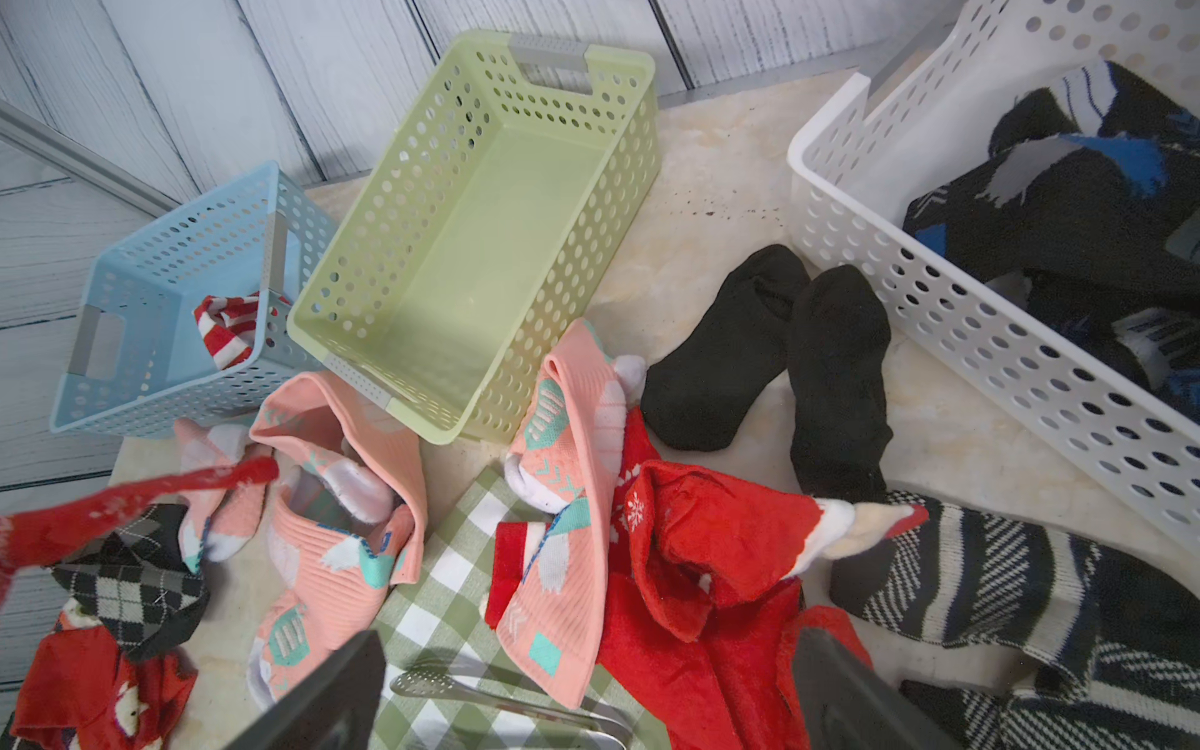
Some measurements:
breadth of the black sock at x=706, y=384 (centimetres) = 6.3
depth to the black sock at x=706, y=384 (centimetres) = 29.8
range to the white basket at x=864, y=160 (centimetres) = 29.4
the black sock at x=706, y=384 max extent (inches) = 5.8
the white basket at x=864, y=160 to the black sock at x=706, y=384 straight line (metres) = 0.182
